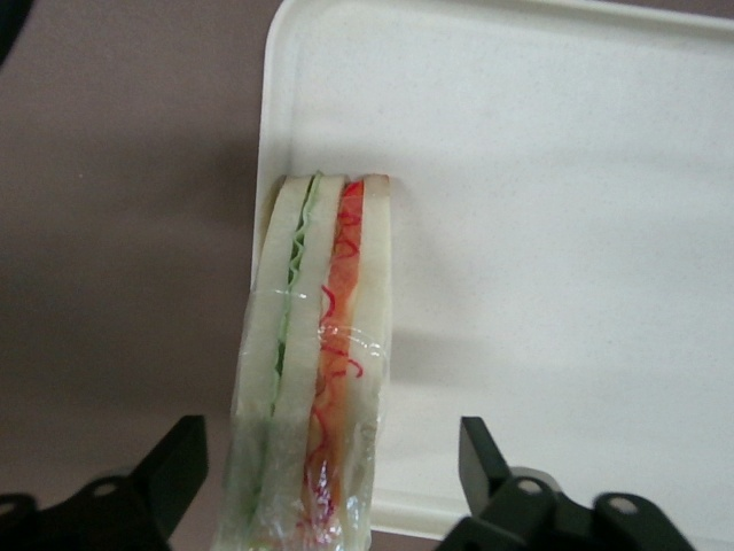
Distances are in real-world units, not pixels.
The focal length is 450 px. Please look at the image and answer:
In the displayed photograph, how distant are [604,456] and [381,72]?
0.741 feet

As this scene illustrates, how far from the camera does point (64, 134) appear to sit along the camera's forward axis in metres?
0.204

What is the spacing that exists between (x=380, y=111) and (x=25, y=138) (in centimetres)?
16.5

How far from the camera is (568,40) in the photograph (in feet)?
0.583

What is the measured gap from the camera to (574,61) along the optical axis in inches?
7.09

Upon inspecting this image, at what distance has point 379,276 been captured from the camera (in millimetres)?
166

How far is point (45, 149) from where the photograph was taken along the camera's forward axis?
20.7 cm

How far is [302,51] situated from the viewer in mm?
183

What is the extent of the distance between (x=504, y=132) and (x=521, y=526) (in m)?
0.153

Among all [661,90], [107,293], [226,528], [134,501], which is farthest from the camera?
[107,293]

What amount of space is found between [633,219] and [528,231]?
0.153ft

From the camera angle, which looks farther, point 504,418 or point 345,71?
point 504,418

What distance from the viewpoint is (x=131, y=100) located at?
19.7cm

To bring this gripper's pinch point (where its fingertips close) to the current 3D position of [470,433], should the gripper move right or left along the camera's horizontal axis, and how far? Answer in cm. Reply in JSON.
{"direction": "right", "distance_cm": 4.3}

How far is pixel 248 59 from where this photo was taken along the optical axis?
0.190 metres

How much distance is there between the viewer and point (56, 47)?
192 millimetres

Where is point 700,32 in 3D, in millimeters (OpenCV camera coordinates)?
(129, -97, 174)

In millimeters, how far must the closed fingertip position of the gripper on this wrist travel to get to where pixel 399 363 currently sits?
71

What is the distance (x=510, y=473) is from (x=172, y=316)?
184mm

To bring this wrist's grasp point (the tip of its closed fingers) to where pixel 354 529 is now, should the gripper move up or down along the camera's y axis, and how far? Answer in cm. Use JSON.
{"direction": "down", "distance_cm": 2.6}

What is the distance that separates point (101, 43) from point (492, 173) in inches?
7.04

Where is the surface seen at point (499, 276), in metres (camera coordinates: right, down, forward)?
(0.061, -0.003, 0.211)

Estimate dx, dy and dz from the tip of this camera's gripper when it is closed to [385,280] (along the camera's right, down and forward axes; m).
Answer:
(0.018, -0.053, 0.002)

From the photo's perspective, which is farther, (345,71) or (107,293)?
(107,293)

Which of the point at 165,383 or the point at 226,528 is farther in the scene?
the point at 165,383

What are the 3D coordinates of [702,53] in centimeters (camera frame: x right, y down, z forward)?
(13.2, -9.1, 17.7)

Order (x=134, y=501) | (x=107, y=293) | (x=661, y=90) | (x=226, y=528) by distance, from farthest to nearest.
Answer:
(x=107, y=293)
(x=661, y=90)
(x=226, y=528)
(x=134, y=501)
